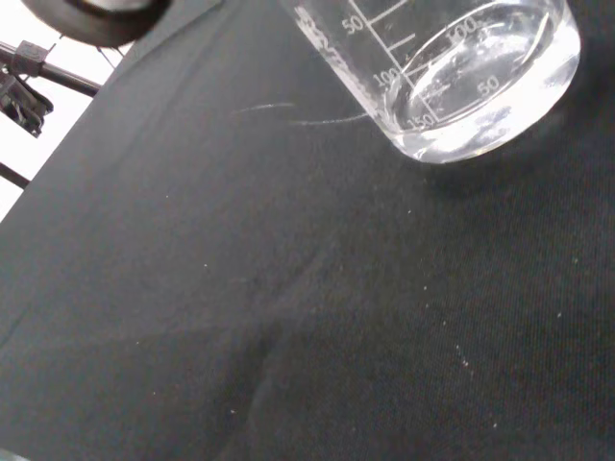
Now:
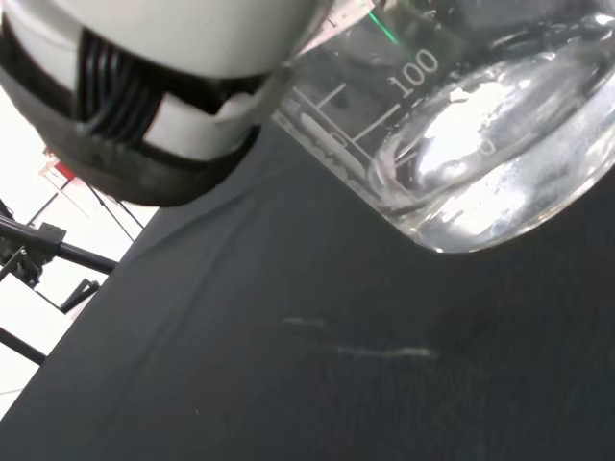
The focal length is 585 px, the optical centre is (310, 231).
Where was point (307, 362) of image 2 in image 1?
[271, 139]
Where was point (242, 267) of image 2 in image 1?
[219, 68]
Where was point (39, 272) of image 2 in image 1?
[41, 121]
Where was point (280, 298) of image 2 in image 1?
[252, 89]
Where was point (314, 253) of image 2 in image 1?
[289, 42]
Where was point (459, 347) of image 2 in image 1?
hidden
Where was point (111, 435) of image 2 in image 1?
[92, 226]
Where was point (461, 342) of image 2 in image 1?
hidden
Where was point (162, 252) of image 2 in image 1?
[145, 67]
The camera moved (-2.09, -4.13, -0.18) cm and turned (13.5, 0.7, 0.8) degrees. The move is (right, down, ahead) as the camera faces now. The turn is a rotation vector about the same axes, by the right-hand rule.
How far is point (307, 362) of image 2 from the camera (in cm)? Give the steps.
In image 1: (271, 139)
Lens distortion: small
Corrected for the turn = (271, 139) rotated by (-13.5, -0.7, -0.8) degrees = (264, 278)
Parallax in y = 278 - 362 = -84 px
Pixels from centre = 278 - 231 = 47 px
Depth = (focal length * move down - pixels from centre * move ahead) / parallax = (585 * (-4.13) - 47 * (-0.18)) / (-84) = (-2416.05 - (-8.46)) / (-84) = -2407.59 / (-84) = 28.7 cm
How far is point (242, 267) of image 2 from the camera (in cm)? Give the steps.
In image 1: (219, 68)
Lens distortion: small
Corrected for the turn = (219, 68) rotated by (-13.5, -0.7, -0.8) degrees = (214, 211)
Parallax in y = 211 - 267 = -56 px
Pixels from centre = 211 - 231 = -20 px
Depth = (focal length * move down - pixels from centre * move ahead) / parallax = (585 * (-4.13) - (-20) * (-0.18)) / (-56) = (-2416.05 - 3.6) / (-56) = -2419.65 / (-56) = 43.2 cm
